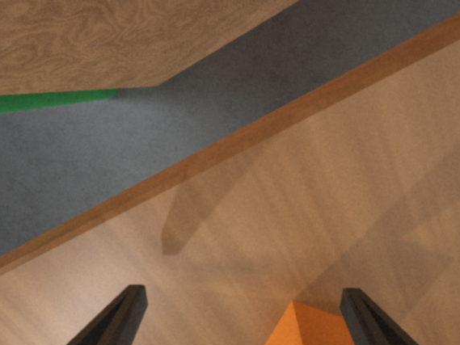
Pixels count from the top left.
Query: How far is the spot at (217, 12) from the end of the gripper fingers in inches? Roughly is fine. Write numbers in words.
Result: Seventeen inches
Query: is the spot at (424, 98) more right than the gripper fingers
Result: Yes
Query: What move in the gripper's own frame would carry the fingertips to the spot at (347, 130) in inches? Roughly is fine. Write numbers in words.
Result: Right: one inch, up: two inches, forward: one inch
